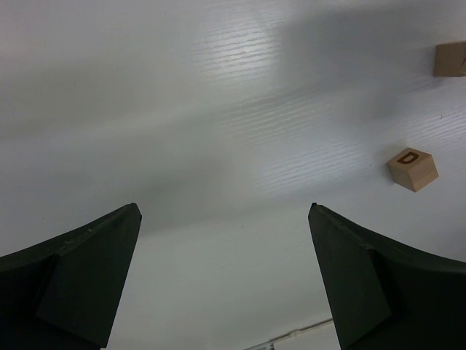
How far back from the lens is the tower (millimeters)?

261mm

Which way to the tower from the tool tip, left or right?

Right

